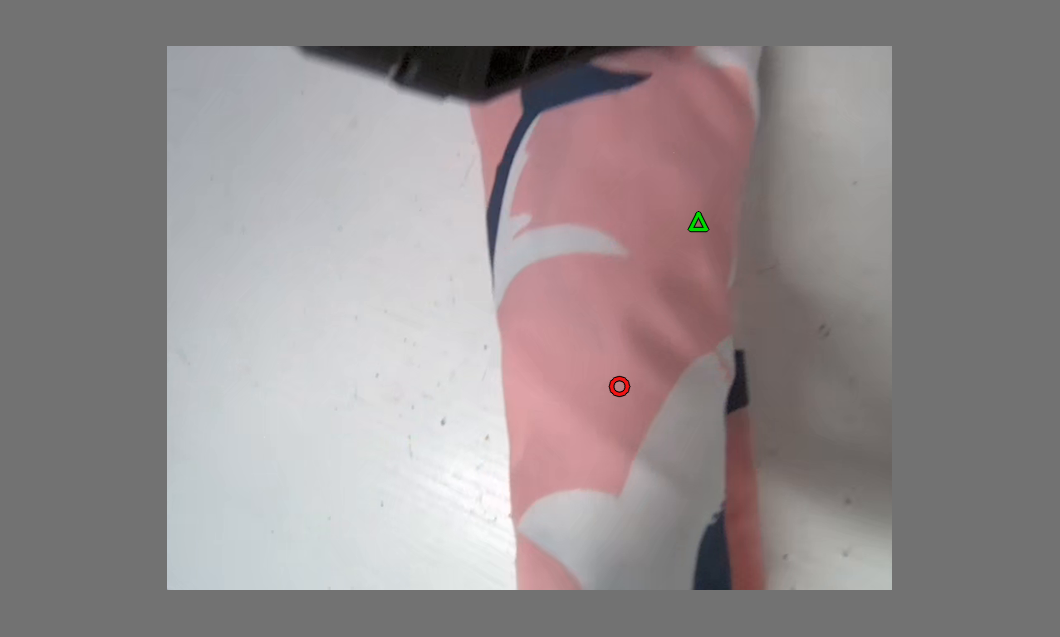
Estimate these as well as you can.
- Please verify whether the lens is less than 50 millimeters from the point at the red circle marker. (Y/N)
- N
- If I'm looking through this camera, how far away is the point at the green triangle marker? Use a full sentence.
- The point at the green triangle marker has a depth from the camera of 130 millimeters.
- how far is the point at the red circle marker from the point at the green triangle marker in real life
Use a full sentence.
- The actual distance between the point at the green triangle marker and the point at the red circle marker is close to 41 millimeters.
